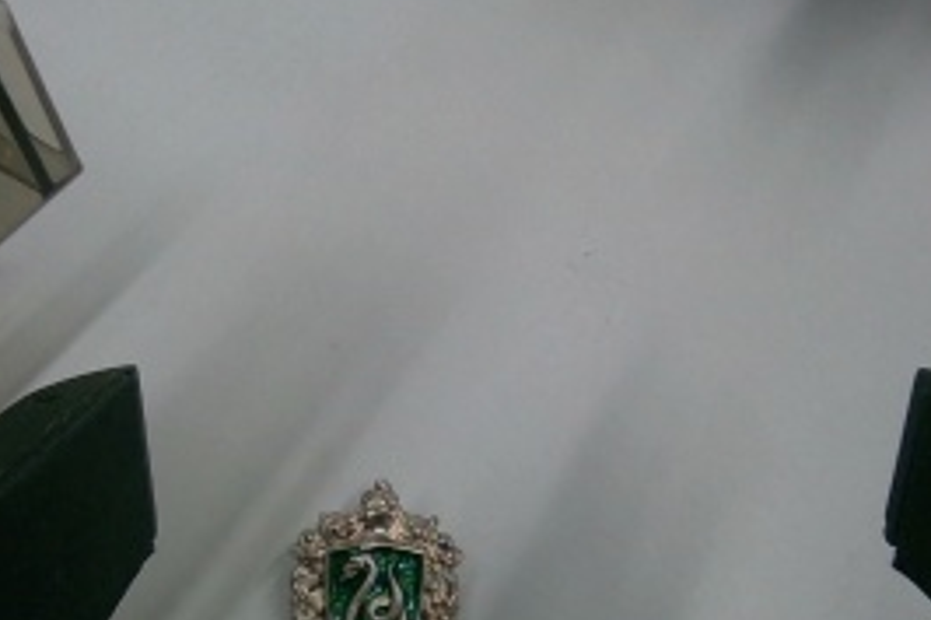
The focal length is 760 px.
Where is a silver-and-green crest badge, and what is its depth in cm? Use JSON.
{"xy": [376, 555], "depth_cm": 15.0}
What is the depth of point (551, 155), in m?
0.23
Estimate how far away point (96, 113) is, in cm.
22.4
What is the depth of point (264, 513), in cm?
16.6
